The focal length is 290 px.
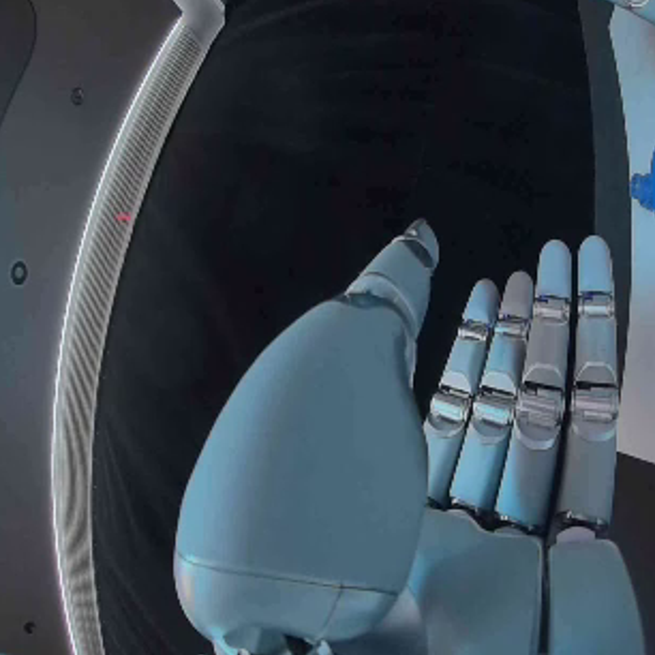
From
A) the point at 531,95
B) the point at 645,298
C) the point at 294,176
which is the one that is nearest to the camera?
the point at 645,298

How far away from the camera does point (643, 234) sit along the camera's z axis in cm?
12.9

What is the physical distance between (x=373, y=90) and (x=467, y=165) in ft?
1.102

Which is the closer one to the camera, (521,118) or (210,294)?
(521,118)

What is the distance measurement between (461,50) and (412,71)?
0.497 ft

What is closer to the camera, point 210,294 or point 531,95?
point 531,95

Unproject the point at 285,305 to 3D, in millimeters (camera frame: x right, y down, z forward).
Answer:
(-104, -45, 726)

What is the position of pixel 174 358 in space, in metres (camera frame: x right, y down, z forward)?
(-0.509, 0.077, 0.908)

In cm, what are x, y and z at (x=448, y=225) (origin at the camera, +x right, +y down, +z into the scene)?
(25.2, -17.8, 56.9)

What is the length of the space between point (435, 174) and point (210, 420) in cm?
78.3

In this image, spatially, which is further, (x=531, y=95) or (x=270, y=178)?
(x=270, y=178)

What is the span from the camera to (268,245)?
2.561ft

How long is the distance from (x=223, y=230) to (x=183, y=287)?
21.7cm

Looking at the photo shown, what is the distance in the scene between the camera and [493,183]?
53.5cm

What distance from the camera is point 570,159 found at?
457mm

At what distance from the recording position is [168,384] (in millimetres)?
910

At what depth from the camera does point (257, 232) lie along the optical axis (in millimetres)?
806

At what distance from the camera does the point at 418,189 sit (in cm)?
61.0

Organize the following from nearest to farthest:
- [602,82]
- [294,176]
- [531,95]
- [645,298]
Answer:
[645,298] < [602,82] < [531,95] < [294,176]

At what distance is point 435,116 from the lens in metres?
0.616

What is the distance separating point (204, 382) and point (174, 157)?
821mm

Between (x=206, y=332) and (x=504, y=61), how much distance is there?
1037 millimetres

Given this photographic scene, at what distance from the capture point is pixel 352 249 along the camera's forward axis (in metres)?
0.664
